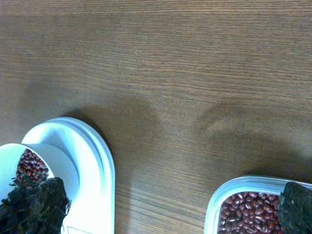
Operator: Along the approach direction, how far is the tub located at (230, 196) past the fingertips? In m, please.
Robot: 0.084 metres from the fingertips.
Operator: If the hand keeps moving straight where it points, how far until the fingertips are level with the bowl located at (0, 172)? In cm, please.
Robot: 15.8 centimetres more.
